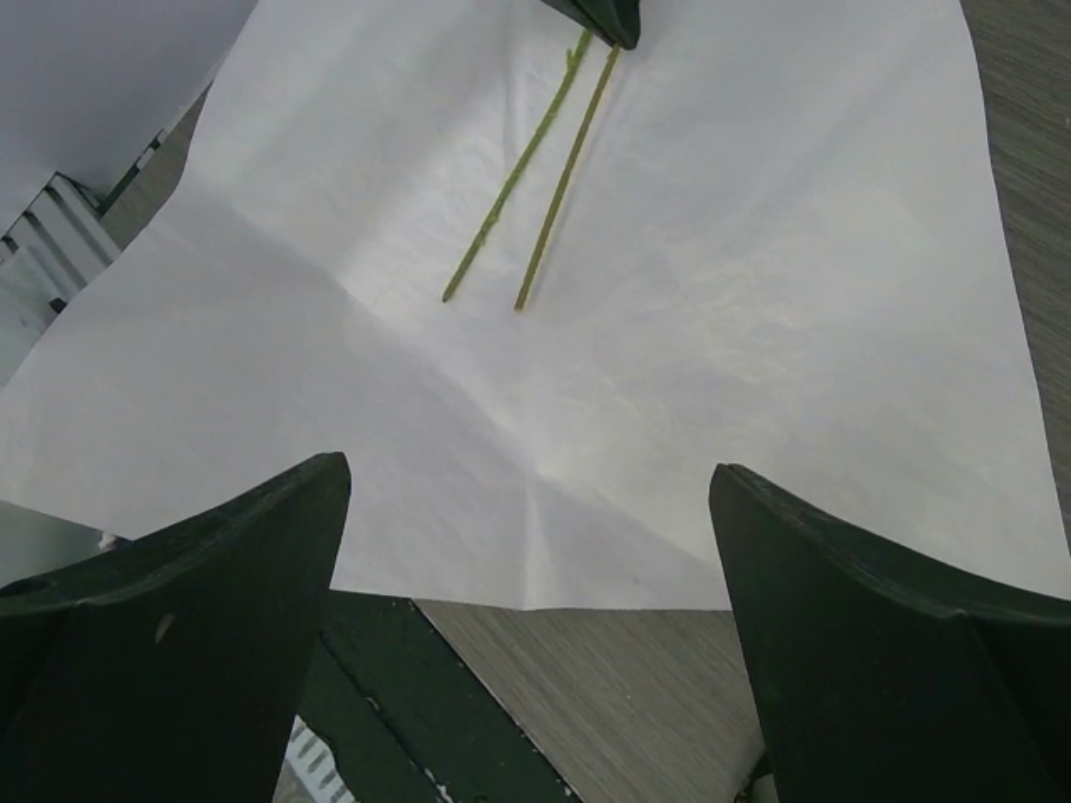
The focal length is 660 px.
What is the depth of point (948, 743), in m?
0.067
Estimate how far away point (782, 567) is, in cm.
10.8
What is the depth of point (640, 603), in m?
0.354
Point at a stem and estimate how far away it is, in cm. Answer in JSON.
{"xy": [574, 57], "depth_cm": 42.8}
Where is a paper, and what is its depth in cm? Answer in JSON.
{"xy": [775, 293], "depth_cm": 36.3}
